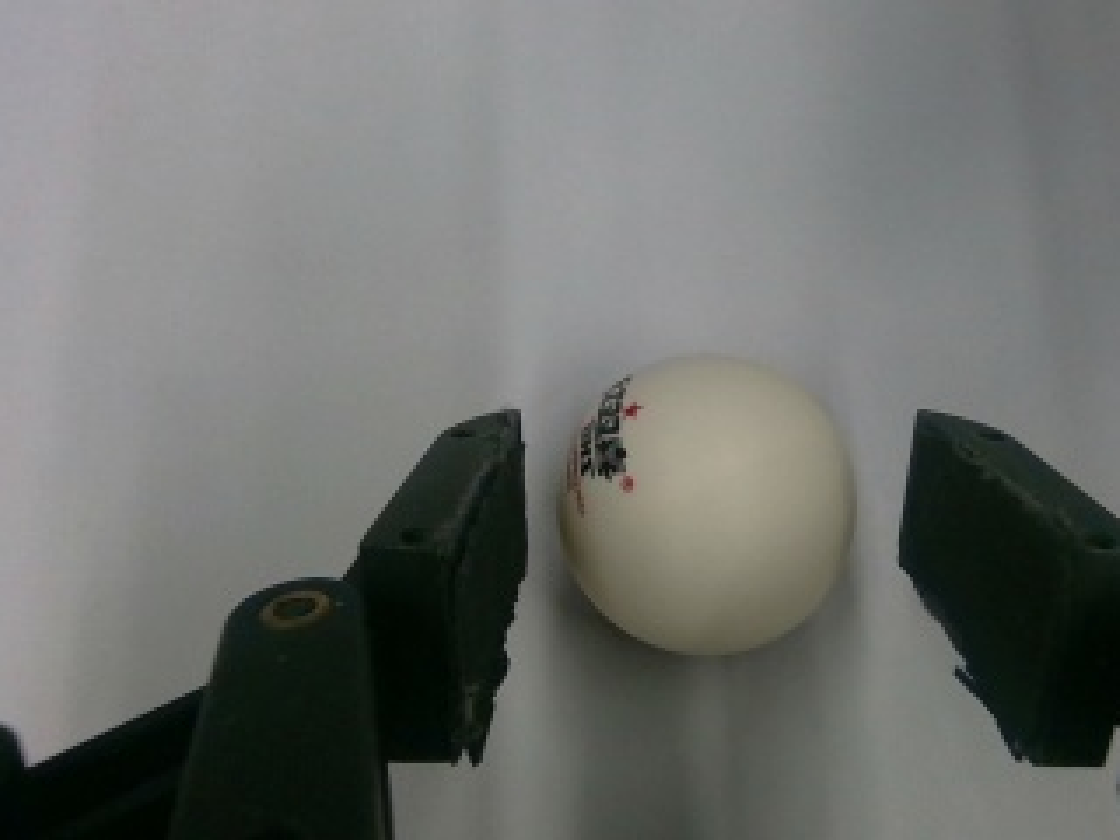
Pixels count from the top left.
**Looking at the white ping-pong ball, how wide is it in cm? A rough figure will do.**
About 4 cm

